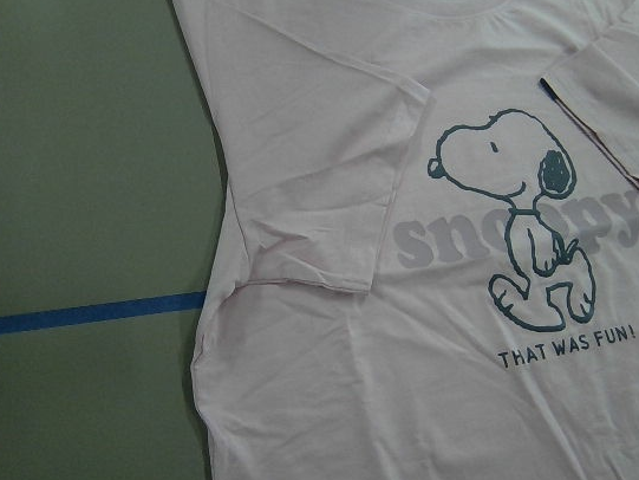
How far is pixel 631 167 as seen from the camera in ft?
1.453

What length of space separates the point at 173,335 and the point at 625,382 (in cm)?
30.5

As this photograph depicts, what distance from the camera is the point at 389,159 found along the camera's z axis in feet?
1.298

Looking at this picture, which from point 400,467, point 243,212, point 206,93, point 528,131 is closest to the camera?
point 400,467

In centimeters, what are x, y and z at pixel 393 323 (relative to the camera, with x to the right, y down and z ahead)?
(4.8, 5.4, 35.5)

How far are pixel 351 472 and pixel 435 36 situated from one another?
33.0 cm

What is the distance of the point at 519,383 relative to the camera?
362 millimetres

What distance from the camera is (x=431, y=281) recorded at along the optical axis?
1.219 ft

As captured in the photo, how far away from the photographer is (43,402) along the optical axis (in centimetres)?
29.7

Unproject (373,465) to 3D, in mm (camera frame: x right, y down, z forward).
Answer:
(32, 133, 324)

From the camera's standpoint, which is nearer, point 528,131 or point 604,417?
point 604,417

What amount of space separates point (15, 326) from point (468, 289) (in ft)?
0.926

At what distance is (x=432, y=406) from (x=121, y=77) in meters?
0.297

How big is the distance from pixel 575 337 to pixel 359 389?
161 millimetres

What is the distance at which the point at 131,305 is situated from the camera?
32.4cm

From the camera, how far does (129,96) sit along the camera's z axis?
1.202ft

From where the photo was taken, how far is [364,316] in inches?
13.87

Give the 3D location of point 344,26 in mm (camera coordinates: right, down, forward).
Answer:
(19, -164, 425)

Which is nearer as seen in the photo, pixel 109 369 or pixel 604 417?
pixel 109 369

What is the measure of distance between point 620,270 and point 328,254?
0.222 metres

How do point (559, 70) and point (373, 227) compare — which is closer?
point (373, 227)

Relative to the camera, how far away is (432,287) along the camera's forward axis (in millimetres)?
370

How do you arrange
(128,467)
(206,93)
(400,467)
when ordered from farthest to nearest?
1. (206,93)
2. (400,467)
3. (128,467)
